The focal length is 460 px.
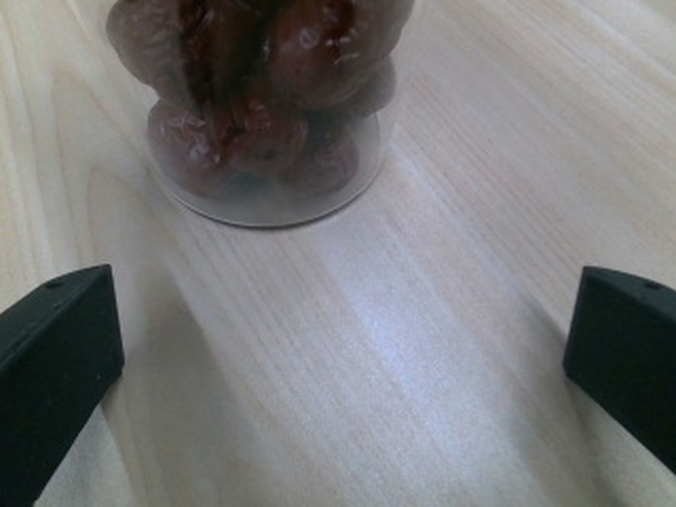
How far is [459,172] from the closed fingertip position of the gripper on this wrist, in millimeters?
43

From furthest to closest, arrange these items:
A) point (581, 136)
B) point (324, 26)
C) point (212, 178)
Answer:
point (581, 136), point (212, 178), point (324, 26)

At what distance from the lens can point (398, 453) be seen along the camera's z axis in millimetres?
89

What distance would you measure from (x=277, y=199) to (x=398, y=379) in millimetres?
46

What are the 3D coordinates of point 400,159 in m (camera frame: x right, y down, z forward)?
(0.016, -0.025, 0.122)

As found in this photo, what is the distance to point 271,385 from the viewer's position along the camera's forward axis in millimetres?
93

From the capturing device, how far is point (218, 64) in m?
0.077

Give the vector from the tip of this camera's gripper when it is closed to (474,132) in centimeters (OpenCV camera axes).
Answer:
(3.7, -4.0, 1.5)

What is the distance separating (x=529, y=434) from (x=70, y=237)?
0.109m

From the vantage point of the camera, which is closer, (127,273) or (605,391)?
(605,391)

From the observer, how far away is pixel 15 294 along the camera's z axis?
0.097m

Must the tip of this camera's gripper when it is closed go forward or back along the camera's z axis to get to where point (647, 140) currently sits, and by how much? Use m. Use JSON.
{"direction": "forward", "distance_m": 0.018}

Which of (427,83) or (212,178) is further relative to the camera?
(427,83)

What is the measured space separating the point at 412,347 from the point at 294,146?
4.9cm

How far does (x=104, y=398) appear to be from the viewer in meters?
0.089

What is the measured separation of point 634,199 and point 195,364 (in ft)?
0.374

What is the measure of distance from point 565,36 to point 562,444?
0.122 m

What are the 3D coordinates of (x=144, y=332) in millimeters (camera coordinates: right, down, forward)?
(-42, 17, 96)

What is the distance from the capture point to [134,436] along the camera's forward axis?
86 millimetres

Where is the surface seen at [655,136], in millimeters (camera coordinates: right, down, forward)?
(86, -32, 132)

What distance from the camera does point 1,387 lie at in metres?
0.051

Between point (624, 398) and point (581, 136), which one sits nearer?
point (624, 398)

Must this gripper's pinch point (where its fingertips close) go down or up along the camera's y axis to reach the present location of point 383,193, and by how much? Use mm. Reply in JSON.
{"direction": "up", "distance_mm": 22}

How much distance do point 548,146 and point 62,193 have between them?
127 mm

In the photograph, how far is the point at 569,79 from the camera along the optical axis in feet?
0.459

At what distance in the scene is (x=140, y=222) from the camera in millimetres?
108

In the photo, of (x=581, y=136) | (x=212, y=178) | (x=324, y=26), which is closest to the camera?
(x=324, y=26)
